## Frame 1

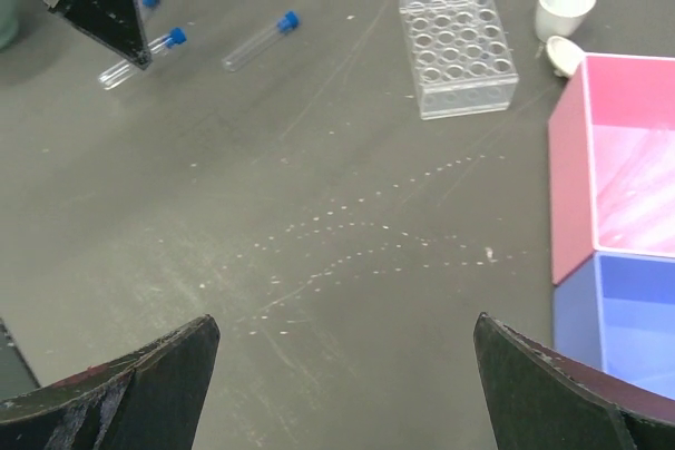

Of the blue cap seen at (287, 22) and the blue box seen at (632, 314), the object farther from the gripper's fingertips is the blue cap.
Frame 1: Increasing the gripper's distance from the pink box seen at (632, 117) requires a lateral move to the left.
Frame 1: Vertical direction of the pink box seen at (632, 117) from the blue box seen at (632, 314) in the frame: up
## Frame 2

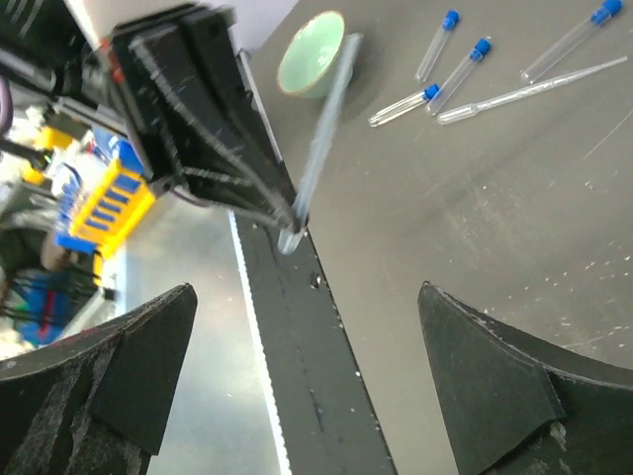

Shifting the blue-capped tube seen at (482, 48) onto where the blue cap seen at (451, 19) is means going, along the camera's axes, 2 centimeters to the left, 5 centimeters up and 4 centimeters forward.
